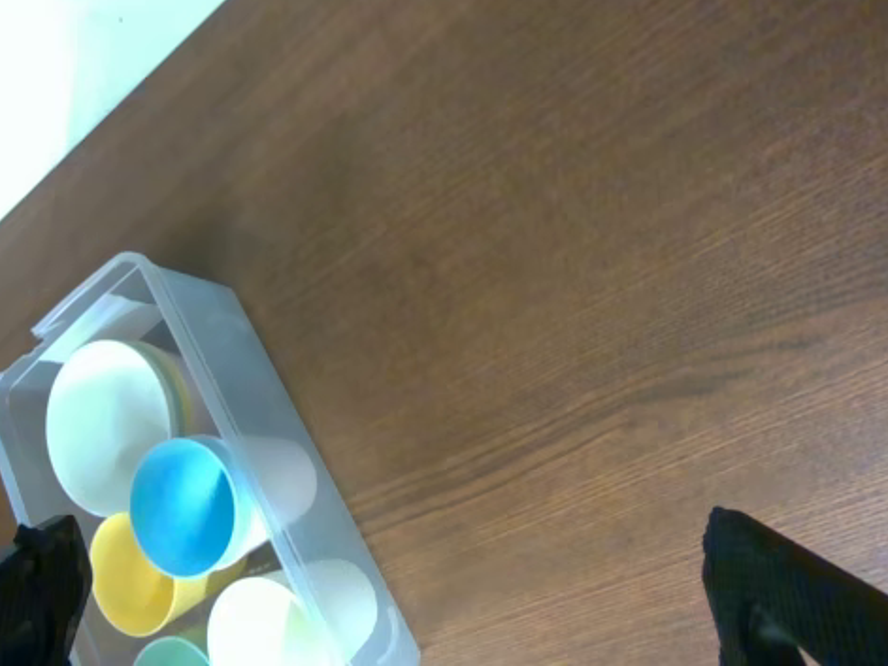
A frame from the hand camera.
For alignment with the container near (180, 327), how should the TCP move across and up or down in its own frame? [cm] The gripper should go 12.2 cm left and 8.2 cm down.
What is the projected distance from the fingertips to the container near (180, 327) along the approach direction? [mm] Around 260 mm to go.
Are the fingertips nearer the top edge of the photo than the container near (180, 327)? No.
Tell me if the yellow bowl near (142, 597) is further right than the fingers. No
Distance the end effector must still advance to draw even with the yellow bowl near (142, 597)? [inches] Roughly 8.2 in.
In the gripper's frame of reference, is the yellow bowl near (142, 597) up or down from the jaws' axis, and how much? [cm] It's 24.7 cm down in the gripper's frame.
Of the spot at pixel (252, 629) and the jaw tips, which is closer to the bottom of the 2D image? The spot at pixel (252, 629) is nearer the bottom of the 2D image than the jaw tips.
